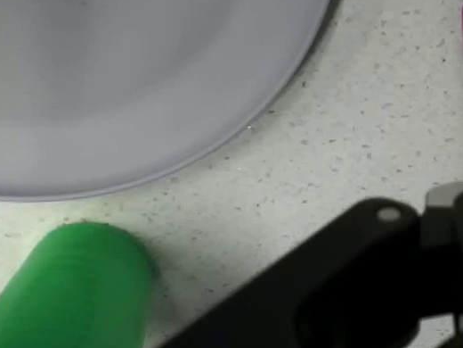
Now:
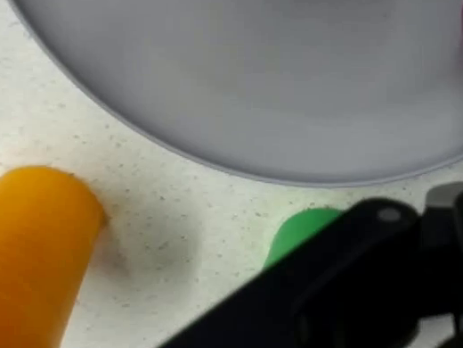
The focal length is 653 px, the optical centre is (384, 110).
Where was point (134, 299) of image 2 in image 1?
out of view
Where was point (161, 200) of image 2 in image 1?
out of view
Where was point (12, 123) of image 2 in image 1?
out of view
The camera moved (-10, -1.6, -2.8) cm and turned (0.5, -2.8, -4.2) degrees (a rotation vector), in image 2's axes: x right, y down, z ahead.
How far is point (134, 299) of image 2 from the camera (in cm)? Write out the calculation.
Match in image 1: out of view, so can't triangulate
Depth ≈ 37.0 cm
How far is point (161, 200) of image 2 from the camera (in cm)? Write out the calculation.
Match in image 1: out of view, so can't triangulate
Depth ≈ 33.5 cm
